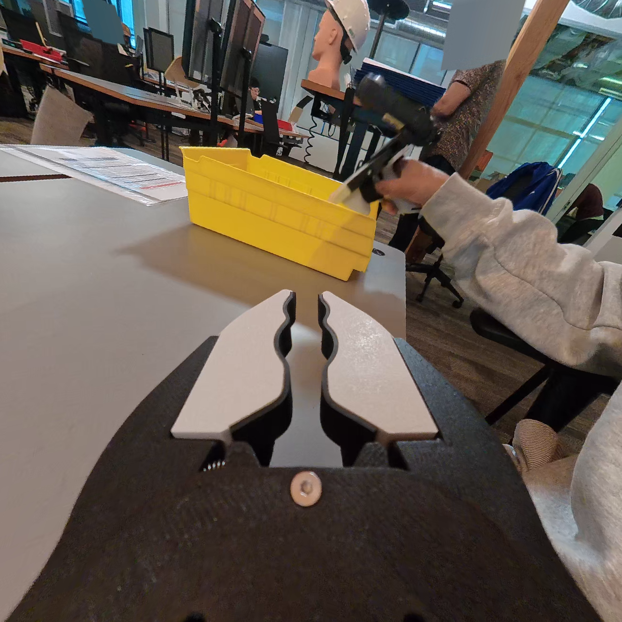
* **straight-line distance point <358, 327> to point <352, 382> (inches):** 1.1
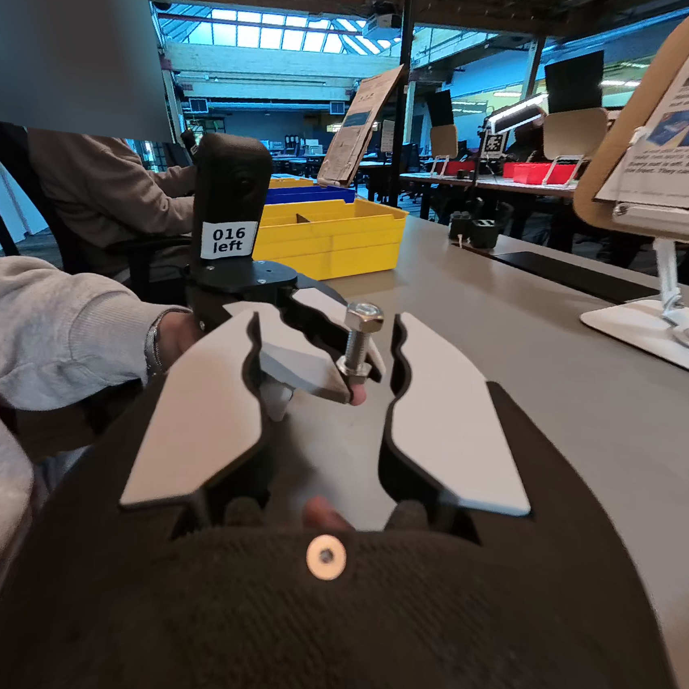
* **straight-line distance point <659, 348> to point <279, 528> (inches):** 17.2
